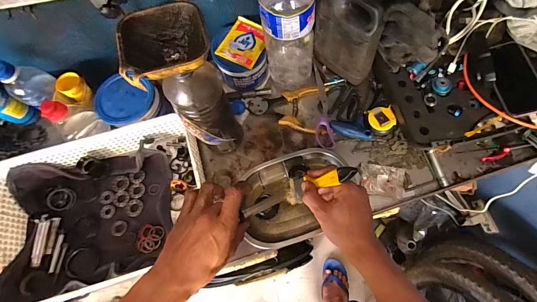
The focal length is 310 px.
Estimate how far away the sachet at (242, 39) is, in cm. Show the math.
Opposite edges: (256, 23), (232, 62)
Actual size across the view ≈ 9.0 cm
Apparent size = √((256 − 232)² + (62 − 23)²) = 46 px
Distance = focal length × actual size ÷ apparent size = 310 × 9.0 ÷ 46 = 60.7 cm
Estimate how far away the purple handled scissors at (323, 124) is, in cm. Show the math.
Opposite edges: (316, 60), (326, 148)
Actual size across the view ≈ 18.3 cm
Apparent size = √((326 − 316)² + (148 − 60)²) = 89 px
Distance = focal length × actual size ÷ apparent size = 310 × 18.3 ÷ 89 = 63.7 cm
